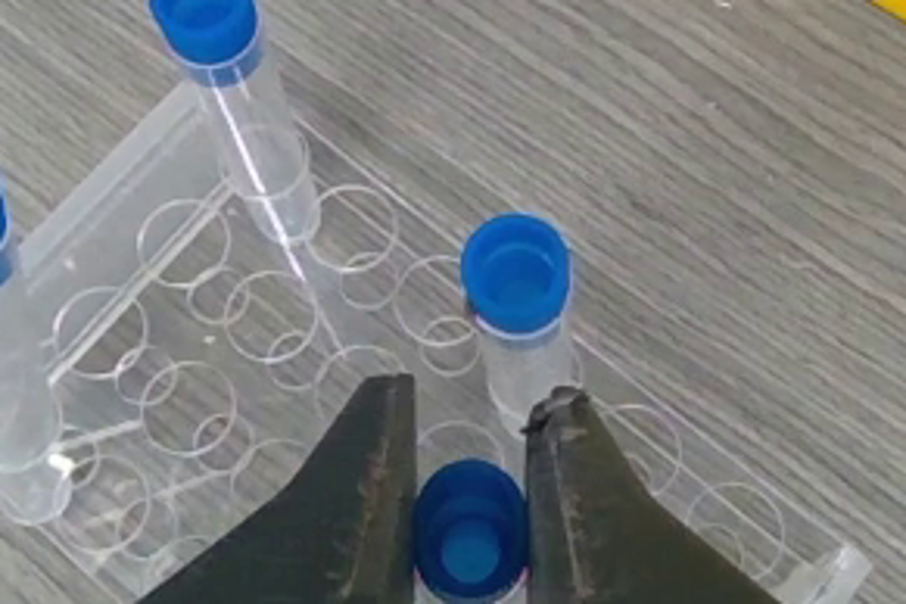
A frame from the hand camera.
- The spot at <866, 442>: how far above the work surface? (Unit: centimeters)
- 0cm
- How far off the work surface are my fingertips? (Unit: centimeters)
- 9cm
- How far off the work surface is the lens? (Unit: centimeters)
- 23cm
